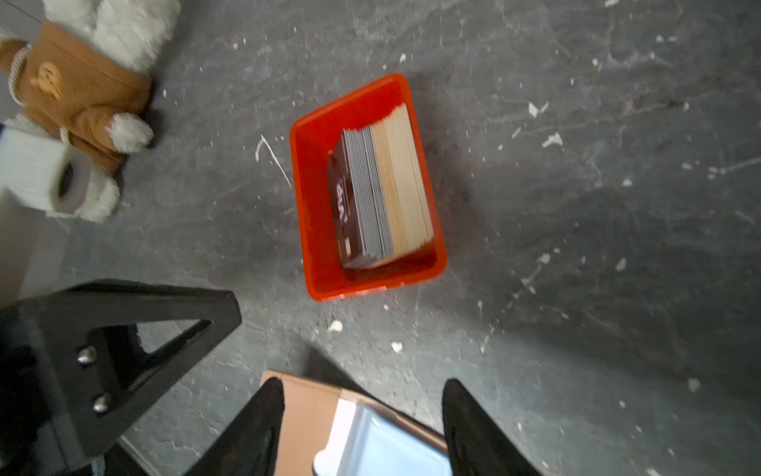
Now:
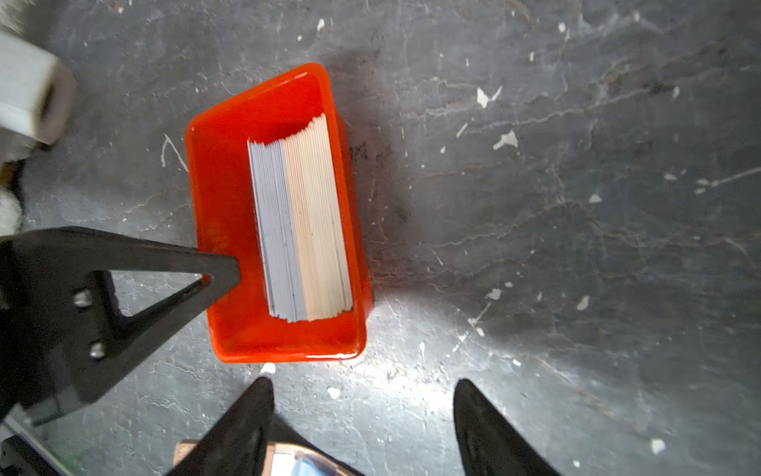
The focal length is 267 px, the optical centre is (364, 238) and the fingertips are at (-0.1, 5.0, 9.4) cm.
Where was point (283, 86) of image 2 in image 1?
[371, 91]
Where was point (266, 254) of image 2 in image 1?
[358, 208]
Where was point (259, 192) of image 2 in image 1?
[351, 163]
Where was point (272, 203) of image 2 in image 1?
[363, 170]
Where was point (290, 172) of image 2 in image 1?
[378, 146]
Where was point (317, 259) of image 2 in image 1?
[402, 206]
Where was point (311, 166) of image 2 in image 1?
[395, 141]
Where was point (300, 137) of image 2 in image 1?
[385, 122]
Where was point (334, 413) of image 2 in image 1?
[396, 365]
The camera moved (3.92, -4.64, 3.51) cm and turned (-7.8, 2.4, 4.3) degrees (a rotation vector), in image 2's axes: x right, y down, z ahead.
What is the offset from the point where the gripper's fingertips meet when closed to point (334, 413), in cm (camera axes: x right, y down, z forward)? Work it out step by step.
Match in image 1: (396, 365)
Lens distortion: small
With the camera's turn undone = (396, 365) rotated by (7.8, -2.4, -4.3) degrees = (391, 320)
Parallax in y = 320 - 413 = -93 px
Pixels from centre = 320 - 238 = 82 px
Depth = (focal length × move down - pixels from centre × move ahead) / parallax = (267 × (-4.64) - 82 × 3.51) / (-93) = (-1238.88 - 287.82) / (-93) = -1526.7 / (-93) = 16.4 cm
Right of the camera ≈ -1.8 cm
Down from the camera ≈ 10.0 cm
From the fingertips = (right, down, depth) - fingertips = (-1.8, 10.0, 16.4) - (-0.1, 5.0, 9.4) = (-1.7, 5.0, 7.0) cm
Between the fingers? no
